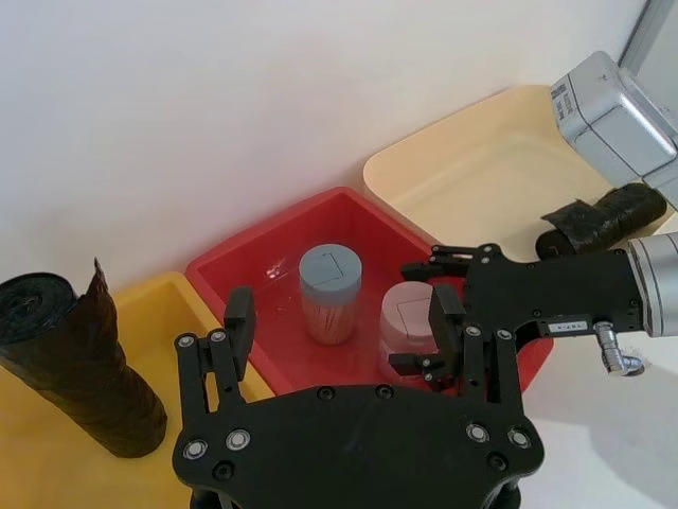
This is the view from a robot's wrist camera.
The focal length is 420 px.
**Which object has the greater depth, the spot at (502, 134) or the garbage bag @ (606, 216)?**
The spot at (502, 134).

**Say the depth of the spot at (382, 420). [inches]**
4.1 in.

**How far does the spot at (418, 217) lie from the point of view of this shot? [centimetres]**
51.5 cm.

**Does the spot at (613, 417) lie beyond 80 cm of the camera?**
No.

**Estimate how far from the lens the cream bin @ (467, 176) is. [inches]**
22.3 in.

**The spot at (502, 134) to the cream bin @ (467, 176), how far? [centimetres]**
10.5 cm.

